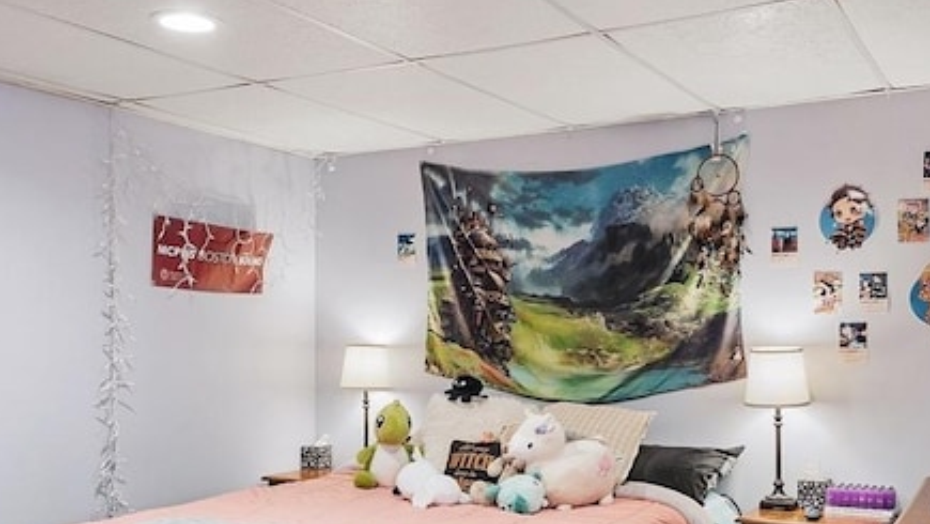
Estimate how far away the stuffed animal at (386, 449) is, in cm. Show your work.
Edges: (402, 403), (361, 488)
True span ~ 38.0 cm
Span in pixels = sqrt((402 - 361)**2 + (488 - 403)**2) = 94 px
Focal length ~ 1010 px
Distance from the camera = focal length * true span / span in pixels = 1010 * 38.0 / 94 = 408.3 cm
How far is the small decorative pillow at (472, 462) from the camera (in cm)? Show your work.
Edges: (447, 454), (501, 454)
True span ~ 20.4 cm
Span in pixels = 501 - 447 = 54 px
Distance from the camera = focal length * true span / span in pixels = 1010 * 20.4 / 54 = 381.6 cm
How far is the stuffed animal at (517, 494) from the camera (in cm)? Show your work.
Edges: (493, 494), (545, 494)
True span ~ 18.1 cm
Span in pixels = 545 - 493 = 52 px
Distance from the camera = focal length * true span / span in pixels = 1010 * 18.1 / 52 = 351.6 cm
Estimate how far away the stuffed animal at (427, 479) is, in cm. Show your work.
Edges: (408, 460), (466, 503)
True span ~ 26.3 cm
Span in pixels = sqrt((466 - 408)**2 + (503 - 460)**2) = 72 px
Distance from the camera = focal length * true span / span in pixels = 1010 * 26.3 / 72 = 368.9 cm
